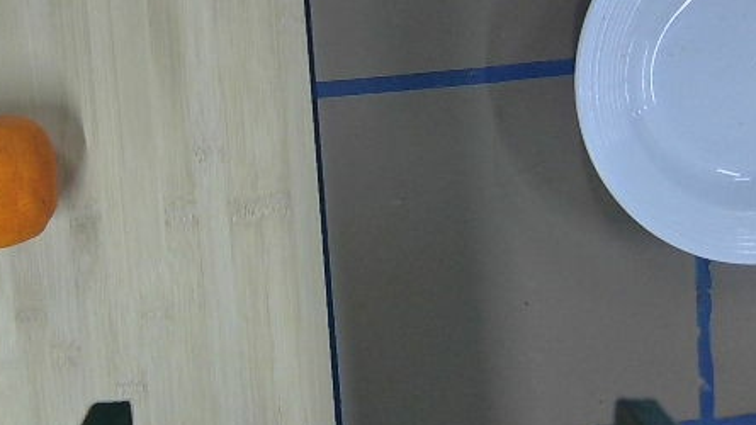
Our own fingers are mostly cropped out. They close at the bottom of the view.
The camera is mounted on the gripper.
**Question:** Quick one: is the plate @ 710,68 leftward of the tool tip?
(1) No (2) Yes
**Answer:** (1)

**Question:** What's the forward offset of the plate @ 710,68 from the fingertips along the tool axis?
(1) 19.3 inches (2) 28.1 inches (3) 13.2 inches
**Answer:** (3)

